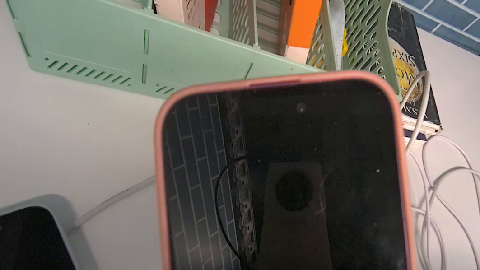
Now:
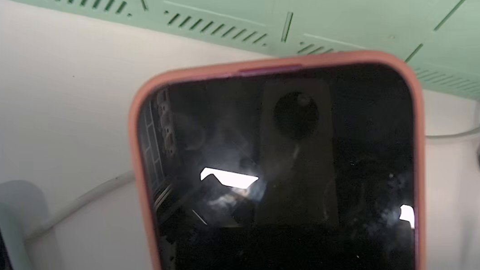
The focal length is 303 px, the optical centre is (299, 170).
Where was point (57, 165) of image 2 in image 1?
[80, 183]
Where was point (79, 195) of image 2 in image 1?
[99, 203]
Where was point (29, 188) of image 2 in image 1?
[61, 199]
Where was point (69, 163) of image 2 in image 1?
[89, 182]
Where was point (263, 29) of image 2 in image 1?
hidden
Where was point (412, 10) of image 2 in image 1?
hidden
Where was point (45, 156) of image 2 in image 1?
[71, 177]
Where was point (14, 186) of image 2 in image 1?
[50, 198]
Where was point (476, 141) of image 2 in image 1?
hidden
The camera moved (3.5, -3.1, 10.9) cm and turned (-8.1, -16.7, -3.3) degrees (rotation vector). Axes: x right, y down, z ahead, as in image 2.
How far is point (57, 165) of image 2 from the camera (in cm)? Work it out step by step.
Match in image 1: (80, 183)
Lens distortion: small
With the camera's turn undone = (80, 183) rotated by (8.1, 16.7, 3.3) degrees = (194, 132)
Parallax in x = 194 − 57 = 137 px
Pixels from centre = 194 − 299 = -105 px
Depth = (focal length × move right − pixels from centre × move ahead) / parallax = (303 × 3.5 − (-105) × 10.9) / 137 = (1060.5 − (-1144.5)) / 137 = 2205 / 137 = 16.1 cm
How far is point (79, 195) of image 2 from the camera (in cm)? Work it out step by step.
Match in image 1: (99, 203)
Lens distortion: small
With the camera's turn undone = (99, 203) rotated by (8.1, 16.7, 3.3) degrees = (208, 151)
Parallax in x = 208 − 79 = 129 px
Pixels from centre = 208 − 299 = -91 px
Depth = (focal length × move right − pixels from centre × move ahead) / parallax = (303 × 3.5 − (-91) × 10.9) / 129 = (1060.5 − (-991.9)) / 129 = 2052.4 / 129 = 15.9 cm
